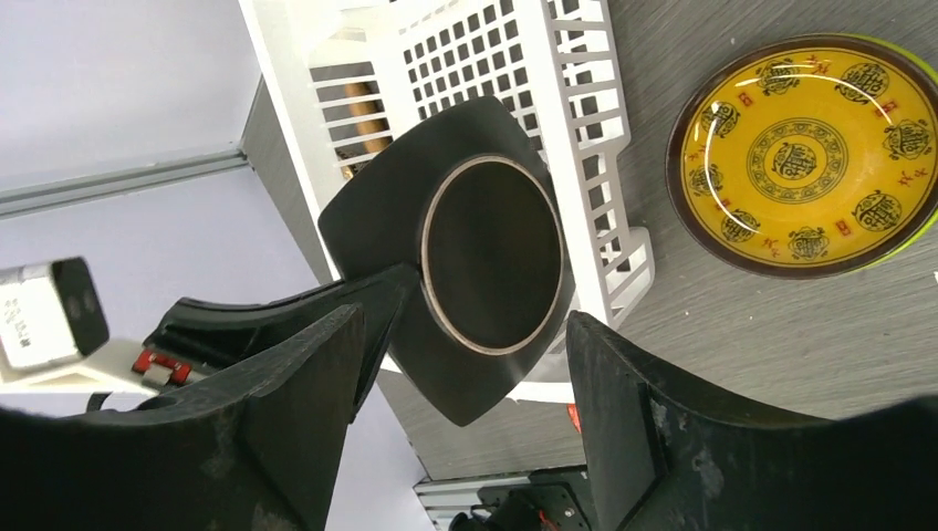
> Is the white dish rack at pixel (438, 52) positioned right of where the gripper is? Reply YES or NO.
NO
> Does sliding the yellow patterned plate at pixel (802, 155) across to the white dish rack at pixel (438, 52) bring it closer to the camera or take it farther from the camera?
farther
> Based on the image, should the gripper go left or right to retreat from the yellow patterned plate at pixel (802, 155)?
left
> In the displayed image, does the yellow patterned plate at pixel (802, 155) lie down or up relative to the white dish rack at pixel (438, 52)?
down
